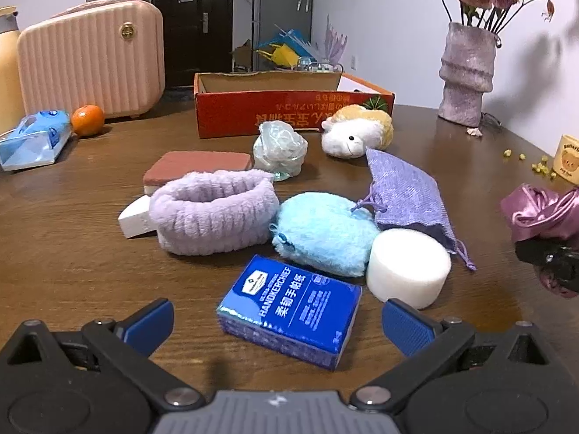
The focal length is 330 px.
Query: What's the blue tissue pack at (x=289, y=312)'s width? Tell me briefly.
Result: roughly 0.075 meters
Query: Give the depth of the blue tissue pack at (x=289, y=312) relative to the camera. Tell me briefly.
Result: About 0.179 meters.
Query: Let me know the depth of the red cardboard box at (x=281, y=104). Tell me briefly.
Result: Somewhere near 0.473 meters.
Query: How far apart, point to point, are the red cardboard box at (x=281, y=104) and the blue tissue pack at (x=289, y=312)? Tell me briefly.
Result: 0.372 meters
